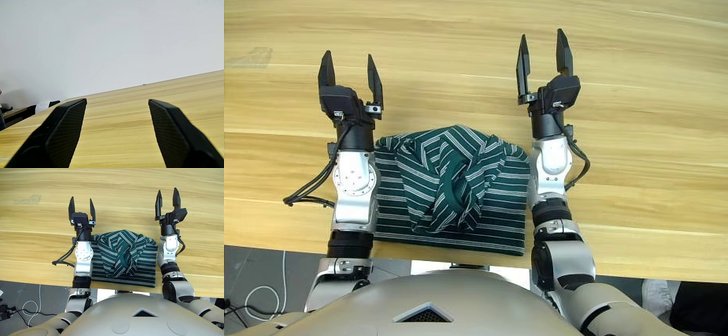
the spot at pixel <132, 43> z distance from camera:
75.7 cm
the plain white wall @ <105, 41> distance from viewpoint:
77.7 cm
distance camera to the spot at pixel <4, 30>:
84.8 cm
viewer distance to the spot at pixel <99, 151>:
23.9 cm
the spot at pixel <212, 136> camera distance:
21.1 cm
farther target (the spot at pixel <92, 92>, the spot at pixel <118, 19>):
the spot at pixel <92, 92>
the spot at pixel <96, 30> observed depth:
76.1 cm
